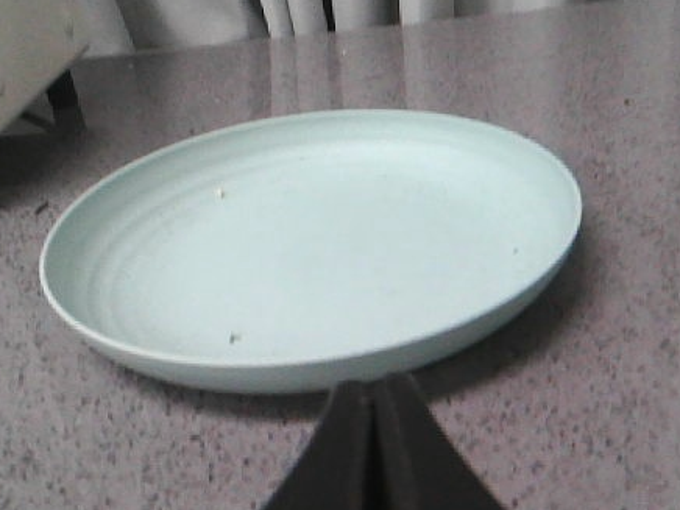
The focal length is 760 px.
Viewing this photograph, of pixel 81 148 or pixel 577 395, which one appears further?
pixel 81 148

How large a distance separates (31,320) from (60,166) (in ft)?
0.51

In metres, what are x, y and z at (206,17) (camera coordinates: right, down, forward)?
(-0.115, -0.205, 0.662)

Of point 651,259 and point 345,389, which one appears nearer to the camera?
point 345,389

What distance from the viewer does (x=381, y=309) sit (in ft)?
0.87

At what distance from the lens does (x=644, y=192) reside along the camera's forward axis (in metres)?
0.33

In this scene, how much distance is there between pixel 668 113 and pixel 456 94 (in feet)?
0.41

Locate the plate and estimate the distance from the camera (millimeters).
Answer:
(156, 337), 266 millimeters

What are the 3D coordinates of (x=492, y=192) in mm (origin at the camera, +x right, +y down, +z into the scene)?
(66, -27, 326)

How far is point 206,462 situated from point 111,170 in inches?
9.32

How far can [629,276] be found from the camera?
0.27m

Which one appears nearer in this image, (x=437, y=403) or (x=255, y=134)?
(x=437, y=403)

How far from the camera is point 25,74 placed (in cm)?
42.6

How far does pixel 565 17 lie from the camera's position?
597 mm

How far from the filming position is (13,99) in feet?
1.34

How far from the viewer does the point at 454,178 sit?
13.57 inches

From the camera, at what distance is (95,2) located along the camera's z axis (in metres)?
0.65
